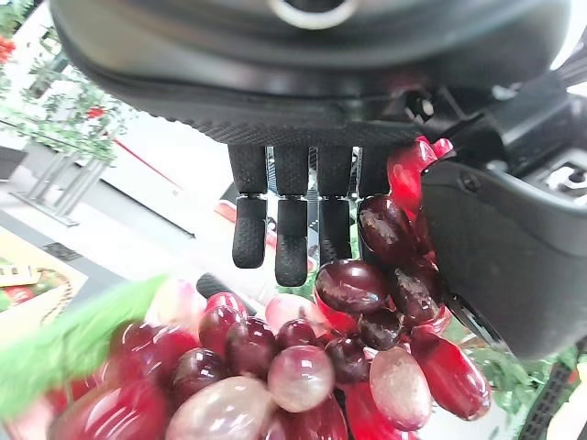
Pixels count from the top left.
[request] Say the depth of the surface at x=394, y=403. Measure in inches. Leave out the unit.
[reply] 4
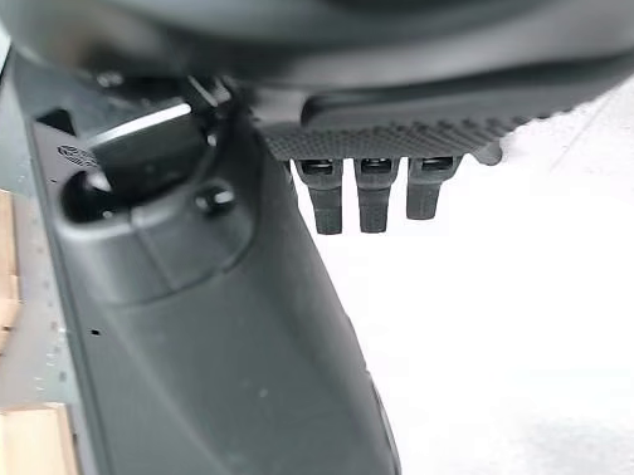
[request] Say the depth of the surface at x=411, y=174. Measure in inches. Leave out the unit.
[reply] 6
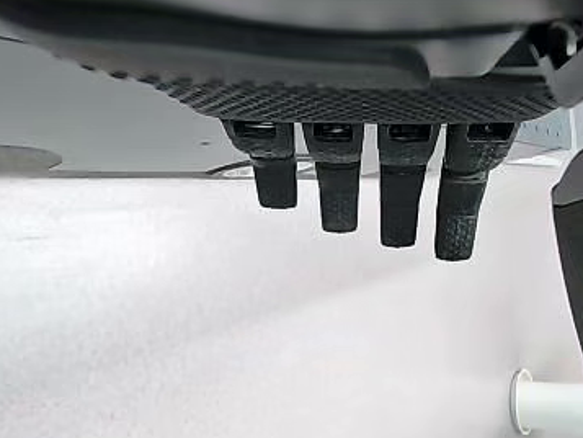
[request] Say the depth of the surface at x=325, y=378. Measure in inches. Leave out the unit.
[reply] 39
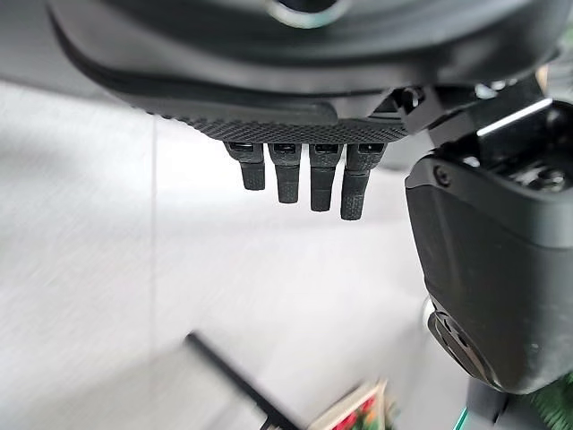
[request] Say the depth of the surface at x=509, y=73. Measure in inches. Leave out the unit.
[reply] 2
